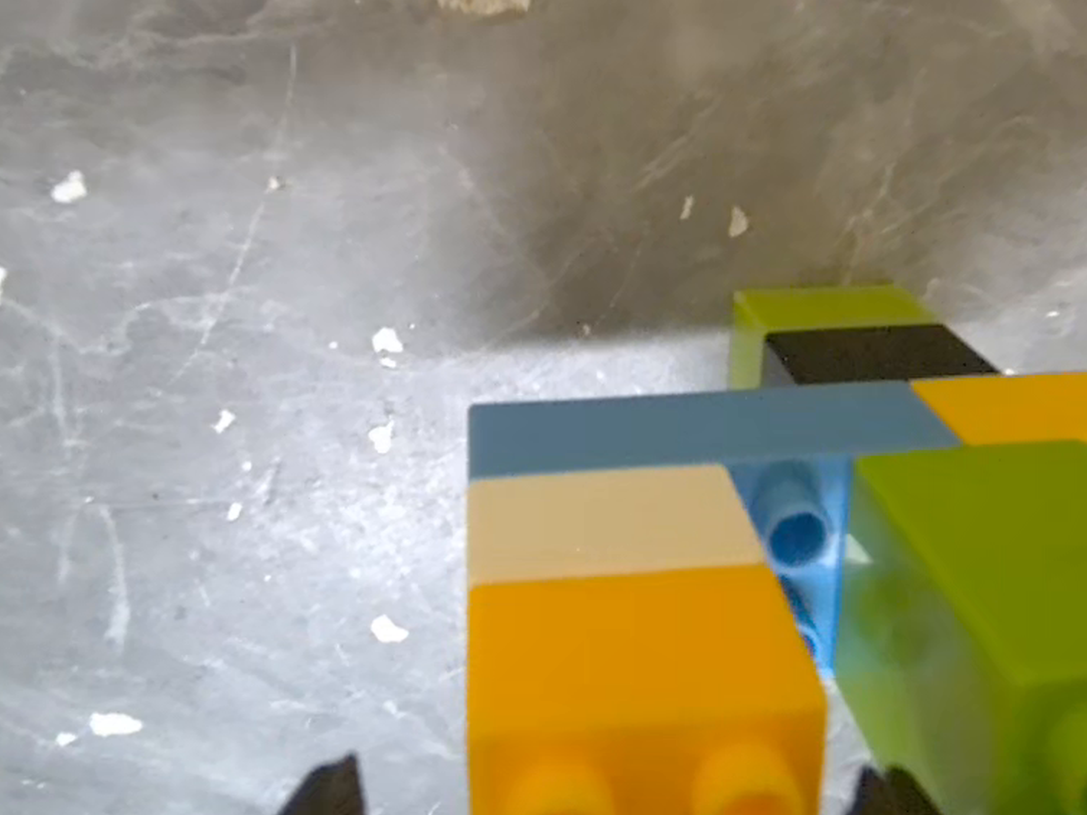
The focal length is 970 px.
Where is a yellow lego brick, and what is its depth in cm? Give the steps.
Pixel: (648, 703)
Edge pixels: (470, 809), (817, 795)
Span in pixels = √((817 − 470)² + (809 − 795)²) = 347 px
Real span ≈ 3.1 cm
Depth = focal length × real span ÷ span in pixels = 970 × 3.1 ÷ 347 = 8.7 cm
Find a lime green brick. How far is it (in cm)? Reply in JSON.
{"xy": [821, 306], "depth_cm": 16.8}
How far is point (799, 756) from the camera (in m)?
0.088
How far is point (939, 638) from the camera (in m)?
0.099
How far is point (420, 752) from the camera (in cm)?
19.6
